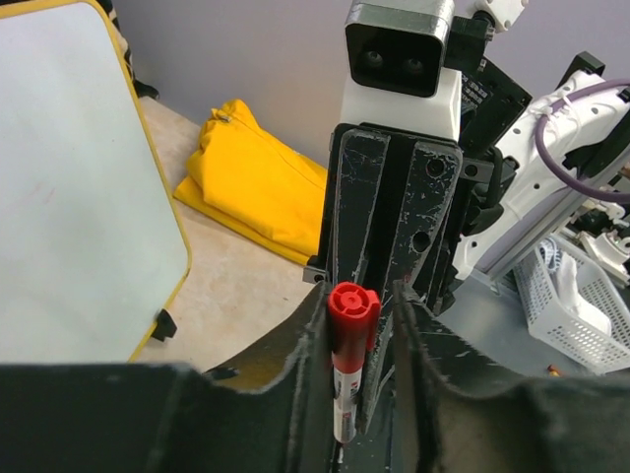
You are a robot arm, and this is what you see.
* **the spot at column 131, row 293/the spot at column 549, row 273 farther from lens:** The spot at column 549, row 273.
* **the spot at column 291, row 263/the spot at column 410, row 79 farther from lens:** The spot at column 291, row 263.
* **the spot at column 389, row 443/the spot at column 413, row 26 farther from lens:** The spot at column 389, row 443.
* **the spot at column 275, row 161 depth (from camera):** 0.703 metres.
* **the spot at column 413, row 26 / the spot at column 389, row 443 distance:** 0.456 metres.
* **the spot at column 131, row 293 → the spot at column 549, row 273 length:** 0.805 metres.
